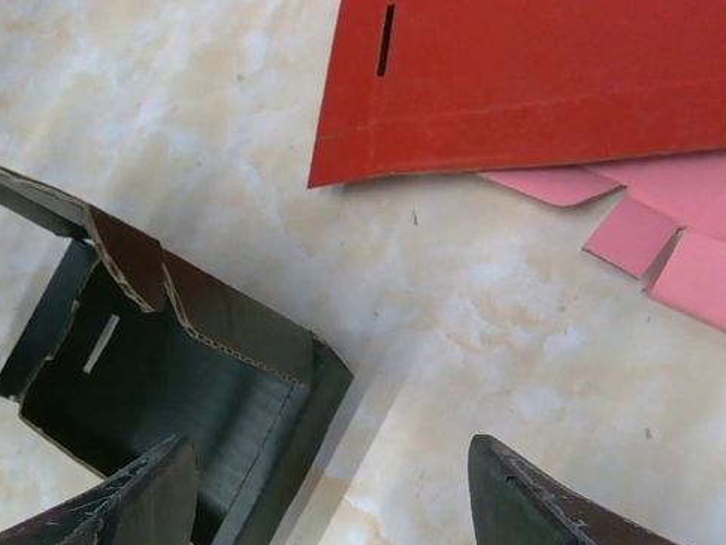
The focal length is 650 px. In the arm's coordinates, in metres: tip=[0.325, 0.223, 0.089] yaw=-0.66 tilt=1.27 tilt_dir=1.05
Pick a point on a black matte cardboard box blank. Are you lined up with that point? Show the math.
Black matte cardboard box blank: pixel (153, 357)
Where the gripper would land if it went straight down: (432, 500)
Gap right in the image ≈ -0.118 m
Gap up in the image ≈ 0.067 m
Image right, in the arm's axes = (cos(yaw), sin(yaw)) = (cos(-0.66), sin(-0.66)) = (0.790, -0.613)
Image up, in the arm's axes = (-sin(yaw), cos(yaw)) = (0.613, 0.790)
Move = gap right × image right + gap up × image up = -0.118 × (0.790, -0.613) + 0.067 × (0.613, 0.790) = (-0.052, 0.125) m
Goal = tip + move = (0.325, 0.223) + (-0.052, 0.125) = (0.273, 0.348) m
Length of the move = √((-0.052)² + 0.125²) = 0.135 m
Lined up (within 0.02 m)? 0.135 ≥ 0.02, so no
